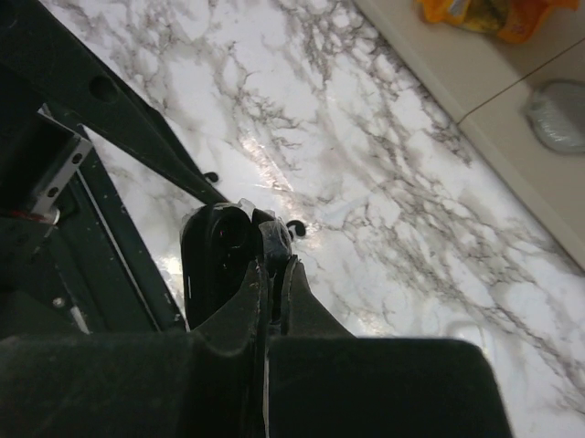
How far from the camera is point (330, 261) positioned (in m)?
0.408

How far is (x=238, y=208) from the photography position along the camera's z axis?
0.146m

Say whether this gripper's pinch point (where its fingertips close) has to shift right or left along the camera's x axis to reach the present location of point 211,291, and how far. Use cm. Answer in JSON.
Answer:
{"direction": "left", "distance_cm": 2.8}

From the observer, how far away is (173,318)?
1.303 ft

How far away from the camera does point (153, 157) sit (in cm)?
13.9

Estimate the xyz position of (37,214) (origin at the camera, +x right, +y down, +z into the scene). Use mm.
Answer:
(-124, -3, 171)

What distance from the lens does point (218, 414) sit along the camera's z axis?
0.050 m

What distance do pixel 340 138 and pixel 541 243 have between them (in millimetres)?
264

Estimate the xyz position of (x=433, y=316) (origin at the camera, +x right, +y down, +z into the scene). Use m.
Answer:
(0.153, 0.105, 0.395)

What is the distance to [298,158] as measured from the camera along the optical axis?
0.435 meters

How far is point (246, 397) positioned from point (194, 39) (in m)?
0.510

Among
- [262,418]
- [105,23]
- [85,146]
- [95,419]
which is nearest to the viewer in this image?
[95,419]

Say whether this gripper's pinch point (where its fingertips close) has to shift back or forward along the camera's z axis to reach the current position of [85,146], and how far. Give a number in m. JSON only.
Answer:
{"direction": "forward", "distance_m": 0.026}

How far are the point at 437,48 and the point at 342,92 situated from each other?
12.6 cm

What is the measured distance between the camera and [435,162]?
433 millimetres

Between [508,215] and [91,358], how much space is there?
18.54 inches

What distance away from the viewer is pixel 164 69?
46.3 cm

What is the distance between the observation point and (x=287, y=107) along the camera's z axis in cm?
45.0

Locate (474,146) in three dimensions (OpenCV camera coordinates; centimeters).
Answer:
(22.0, -9.1, 43.7)

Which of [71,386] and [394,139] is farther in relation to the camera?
[394,139]

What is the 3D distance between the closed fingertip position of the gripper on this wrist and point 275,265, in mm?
17

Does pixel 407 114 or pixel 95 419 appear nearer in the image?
pixel 95 419

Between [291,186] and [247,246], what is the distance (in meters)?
0.285

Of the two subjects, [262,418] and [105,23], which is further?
[105,23]

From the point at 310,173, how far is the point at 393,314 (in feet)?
0.613

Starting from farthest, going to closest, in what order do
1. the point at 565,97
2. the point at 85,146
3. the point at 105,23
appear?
1. the point at 105,23
2. the point at 565,97
3. the point at 85,146

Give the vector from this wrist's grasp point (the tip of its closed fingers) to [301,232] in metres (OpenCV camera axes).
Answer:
(0.013, -0.007, 0.260)
